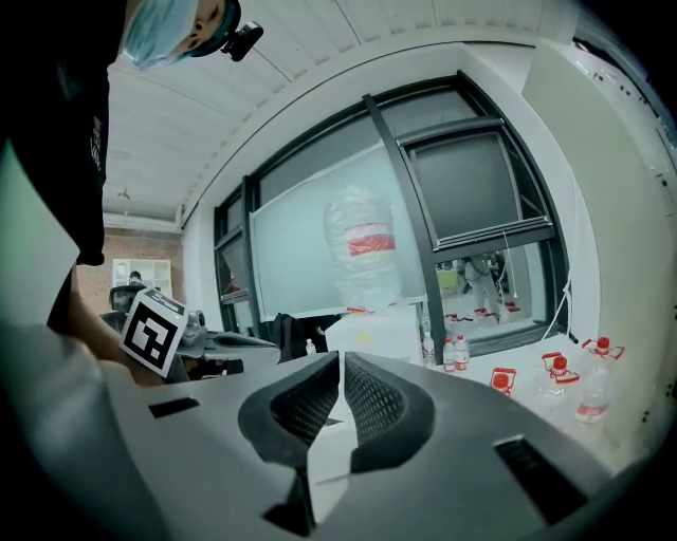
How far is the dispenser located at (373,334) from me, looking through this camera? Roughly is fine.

18 in

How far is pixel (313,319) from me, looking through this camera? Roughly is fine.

58 in

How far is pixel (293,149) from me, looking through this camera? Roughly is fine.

59 in

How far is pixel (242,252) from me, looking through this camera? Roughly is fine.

72 in

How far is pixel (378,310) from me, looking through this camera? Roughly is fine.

21 in

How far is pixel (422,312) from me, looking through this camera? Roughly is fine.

39 in

